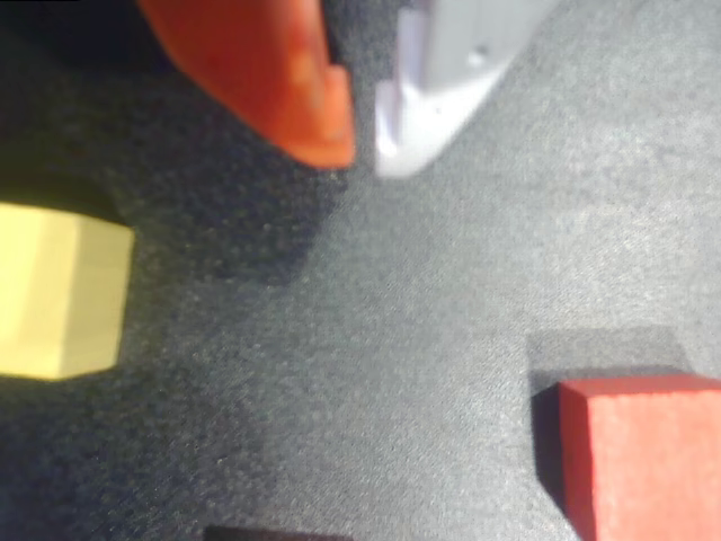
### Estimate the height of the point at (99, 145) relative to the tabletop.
0.000 m

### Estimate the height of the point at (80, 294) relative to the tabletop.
0.026 m

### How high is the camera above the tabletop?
0.163 m

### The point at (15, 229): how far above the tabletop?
0.033 m

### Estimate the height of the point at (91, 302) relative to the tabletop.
0.020 m

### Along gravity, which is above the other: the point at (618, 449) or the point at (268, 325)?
The point at (618, 449)

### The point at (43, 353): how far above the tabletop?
0.032 m

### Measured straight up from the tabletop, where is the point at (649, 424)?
0.031 m

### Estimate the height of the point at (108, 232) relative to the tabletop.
0.015 m

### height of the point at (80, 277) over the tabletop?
0.027 m

